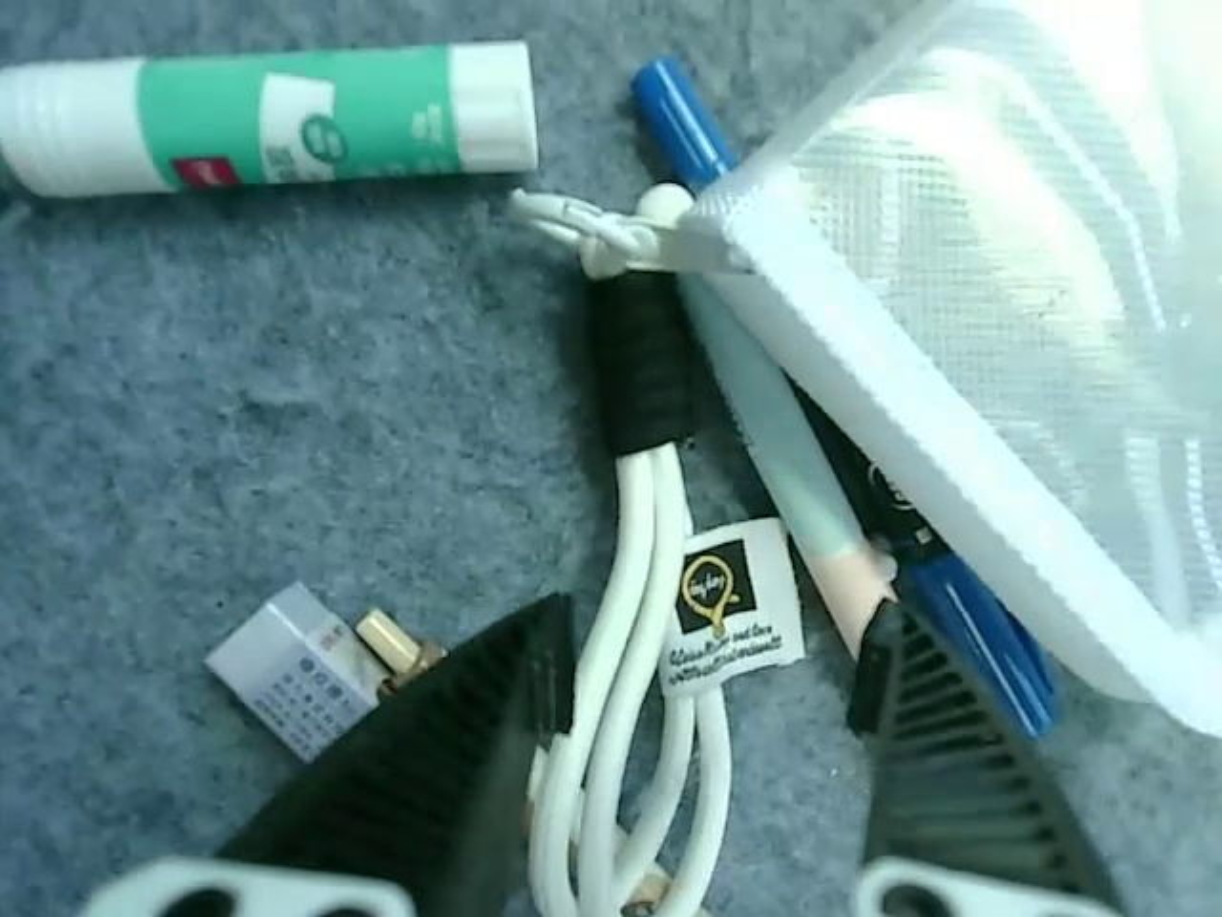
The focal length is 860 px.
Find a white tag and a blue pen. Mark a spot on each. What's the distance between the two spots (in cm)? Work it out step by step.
White tag: pixel (736, 621), depth ≈ 15.2 cm
Blue pen: pixel (936, 577), depth ≈ 16.0 cm
Gap in the image plane ≈ 3.9 cm
Depth gap = 16.0 - 15.2 = 0.8 cm
Total distance = √(gap in the image plane² + depth gap²) = √(3.9² + 0.8²) = 4.0 cm
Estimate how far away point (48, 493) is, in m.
0.149
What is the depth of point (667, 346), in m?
0.143
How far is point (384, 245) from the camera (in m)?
0.151
